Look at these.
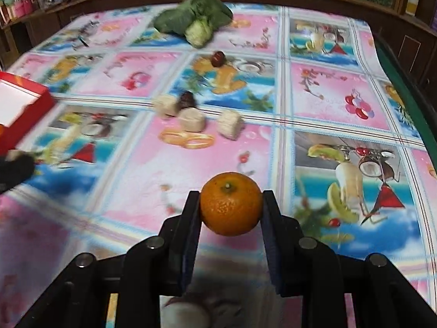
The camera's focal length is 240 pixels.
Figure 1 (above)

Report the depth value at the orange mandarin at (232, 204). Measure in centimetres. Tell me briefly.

Approximately 9.5cm.

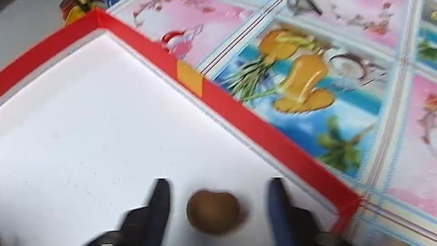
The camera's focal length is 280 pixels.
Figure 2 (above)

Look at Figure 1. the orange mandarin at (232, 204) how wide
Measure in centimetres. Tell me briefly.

I'd put it at 2.7cm.

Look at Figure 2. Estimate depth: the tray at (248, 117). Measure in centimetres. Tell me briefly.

It's about 14.9cm away.

